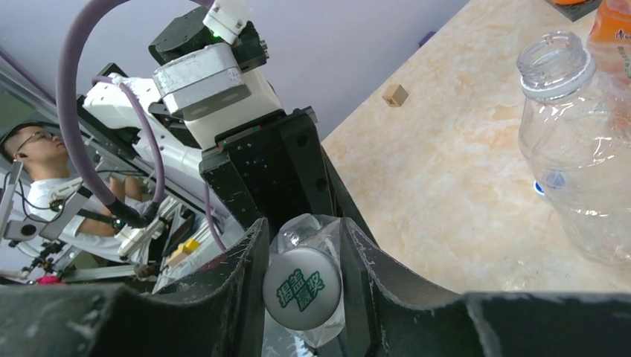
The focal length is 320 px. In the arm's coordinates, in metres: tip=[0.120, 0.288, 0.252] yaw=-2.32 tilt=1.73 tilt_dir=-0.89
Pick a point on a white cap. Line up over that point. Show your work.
White cap: pixel (303, 280)
Spot straight below the gripper: (325, 239)
Error right in the image ≈ 0.006 m (measured parallel to the ground, though from here the point appears left of the landing spot)
Error up in the image ≈ -0.037 m
Image right, in the arm's axes = (cos(yaw), sin(yaw)) = (cos(-2.32), sin(-2.32)) = (-0.681, -0.732)
Image up, in the arm's axes = (-sin(yaw), cos(yaw)) = (0.732, -0.681)
Move = error right · image right + error up · image up = 0.006 · (-0.681, -0.732) + (-0.037) · (0.732, -0.681) = (-0.031, 0.021) m
Target = tip + move = (0.120, 0.288) + (-0.031, 0.021) = (0.089, 0.309) m
Length of the move = √((-0.031)² + 0.021²) = 0.037 m
Lined up before moving (within 0.02 m)? 0.037 ≥ 0.02, so no
